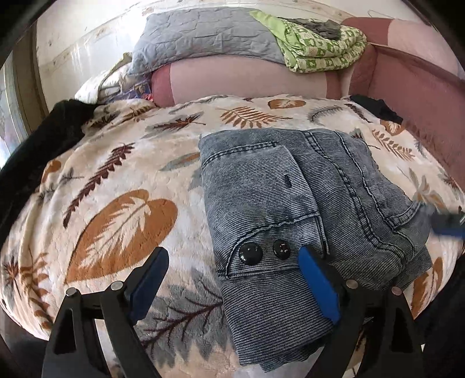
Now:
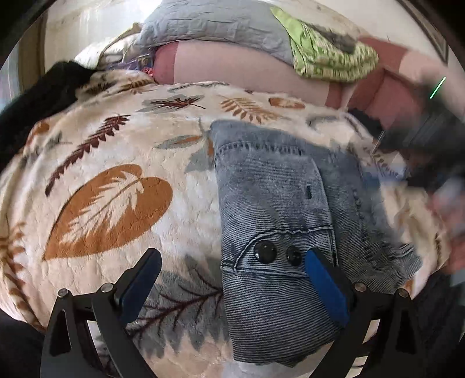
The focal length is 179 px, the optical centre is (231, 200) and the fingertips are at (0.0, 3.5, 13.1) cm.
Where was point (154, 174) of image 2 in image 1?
[160, 195]
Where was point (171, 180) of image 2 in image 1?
[176, 199]
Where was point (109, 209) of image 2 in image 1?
[120, 233]
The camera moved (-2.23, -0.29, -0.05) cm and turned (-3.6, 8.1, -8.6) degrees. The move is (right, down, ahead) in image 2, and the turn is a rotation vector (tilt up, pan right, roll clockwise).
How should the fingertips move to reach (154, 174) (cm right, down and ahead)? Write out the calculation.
In image 1: (160, 195)
Lens distortion: small
Corrected for the turn = (160, 195) rotated by (3.6, -8.1, 8.6) degrees = (131, 170)
Parallax in x = 131 - 154 = -23 px
Pixels from centre = 131 - 231 = -100 px
Depth = (focal length * move right - pixels from centre * move ahead) / parallax = (179 * (-2.23) - (-100) * (-0.05)) / (-23) = (-399.17 - 5) / (-23) = -404.17 / (-23) = 17.6 cm
Right of the camera ~ -8.1 cm
Down from the camera ~ -2.7 cm
From the fingertips = (right, down, depth) - fingertips = (-8.1, -2.7, 17.6) - (0.0, 3.5, 13.1) = (-8.1, -6.2, 4.5) cm
Between the fingers? no
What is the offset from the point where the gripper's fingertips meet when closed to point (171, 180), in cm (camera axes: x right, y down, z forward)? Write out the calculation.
In image 1: (176, 199)
Lens distortion: small
Corrected for the turn = (176, 199) rotated by (3.6, -8.1, 8.6) degrees = (148, 177)
Parallax in x = 148 - 171 = -23 px
Pixels from centre = 148 - 231 = -83 px
Depth = (focal length * move right - pixels from centre * move ahead) / parallax = (179 * (-2.23) - (-83) * (-0.05)) / (-23) = (-399.17 - 4.15) / (-23) = -403.32 / (-23) = 17.5 cm
Right of the camera ~ -6.1 cm
Down from the camera ~ -2.0 cm
From the fingertips = (right, down, depth) - fingertips = (-6.1, -2.0, 17.5) - (0.0, 3.5, 13.1) = (-6.1, -5.5, 4.4) cm
Between the fingers? no
